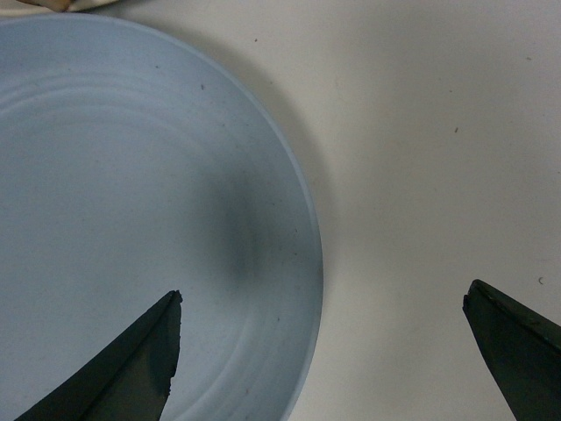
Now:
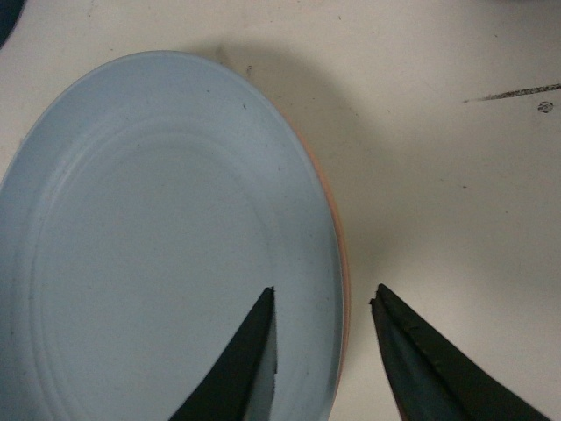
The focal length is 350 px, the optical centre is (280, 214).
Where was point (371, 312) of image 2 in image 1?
on the gripper
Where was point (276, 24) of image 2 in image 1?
out of view
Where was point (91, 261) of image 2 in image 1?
out of view
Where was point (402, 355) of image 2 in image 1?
on the gripper
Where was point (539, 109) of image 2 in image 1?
out of view
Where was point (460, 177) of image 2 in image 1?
out of view
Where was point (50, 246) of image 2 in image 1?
out of view
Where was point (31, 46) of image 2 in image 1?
out of view
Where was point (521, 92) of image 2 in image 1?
out of view
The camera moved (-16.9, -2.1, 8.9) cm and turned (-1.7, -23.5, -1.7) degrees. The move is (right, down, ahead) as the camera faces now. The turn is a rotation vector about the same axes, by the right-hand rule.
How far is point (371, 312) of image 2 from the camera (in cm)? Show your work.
In image 1: it moves with the camera, so can't triangulate
Depth by eye ≈ 8.5 cm
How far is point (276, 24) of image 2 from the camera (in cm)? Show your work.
In image 1: out of view, so can't triangulate
Depth by eye ≈ 18.6 cm
